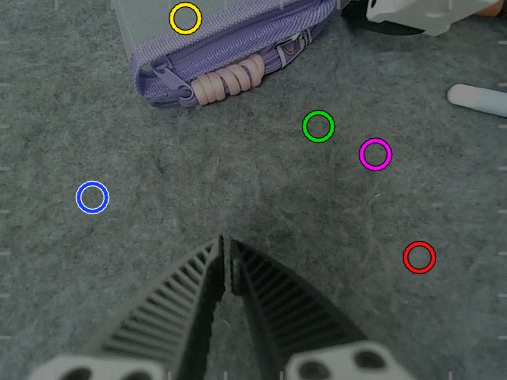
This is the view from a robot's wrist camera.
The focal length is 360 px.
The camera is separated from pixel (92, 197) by 17.6cm.
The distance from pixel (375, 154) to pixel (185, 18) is 14.3cm.
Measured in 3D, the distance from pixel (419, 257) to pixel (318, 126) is 8.2cm.
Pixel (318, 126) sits 19.4cm from the camera.
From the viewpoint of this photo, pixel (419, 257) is 16.7cm away.
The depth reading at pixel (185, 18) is 22.3cm.
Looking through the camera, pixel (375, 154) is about 18.8cm away.
